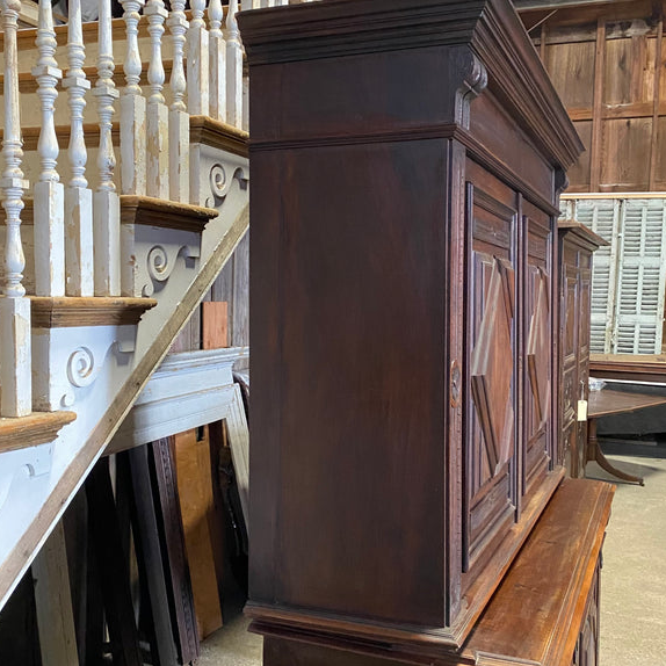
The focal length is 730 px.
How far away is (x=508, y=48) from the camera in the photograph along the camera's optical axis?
110 cm

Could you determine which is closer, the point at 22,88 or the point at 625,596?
the point at 22,88

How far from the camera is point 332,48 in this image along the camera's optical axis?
1.06 meters

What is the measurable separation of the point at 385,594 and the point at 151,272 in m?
0.85

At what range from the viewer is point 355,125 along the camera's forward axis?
1.06m

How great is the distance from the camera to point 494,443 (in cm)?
133

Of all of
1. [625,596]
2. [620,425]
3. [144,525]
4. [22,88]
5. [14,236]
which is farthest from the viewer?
[620,425]

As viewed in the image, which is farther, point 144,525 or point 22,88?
point 144,525

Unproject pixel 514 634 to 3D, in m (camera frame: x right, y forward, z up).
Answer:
(0.29, 1.17, -0.48)

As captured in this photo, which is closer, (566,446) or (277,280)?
(277,280)

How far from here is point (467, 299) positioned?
1097 mm

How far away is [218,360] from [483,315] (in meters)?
2.24

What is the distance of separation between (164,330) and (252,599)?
0.66 meters

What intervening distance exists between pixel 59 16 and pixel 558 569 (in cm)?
339

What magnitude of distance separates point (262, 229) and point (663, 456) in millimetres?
5938

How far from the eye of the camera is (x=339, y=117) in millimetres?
1070

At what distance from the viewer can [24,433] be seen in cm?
125

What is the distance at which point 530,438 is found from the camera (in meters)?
1.77

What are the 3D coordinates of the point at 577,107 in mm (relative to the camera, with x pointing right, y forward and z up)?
(2553, 7625, 2359)

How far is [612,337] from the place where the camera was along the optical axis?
7.22 metres

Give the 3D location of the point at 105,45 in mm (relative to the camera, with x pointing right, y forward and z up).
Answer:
(-471, 1523, 594)

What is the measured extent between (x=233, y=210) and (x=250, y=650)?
6.12 feet

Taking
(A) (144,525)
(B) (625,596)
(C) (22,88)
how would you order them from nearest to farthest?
(C) (22,88) < (A) (144,525) < (B) (625,596)
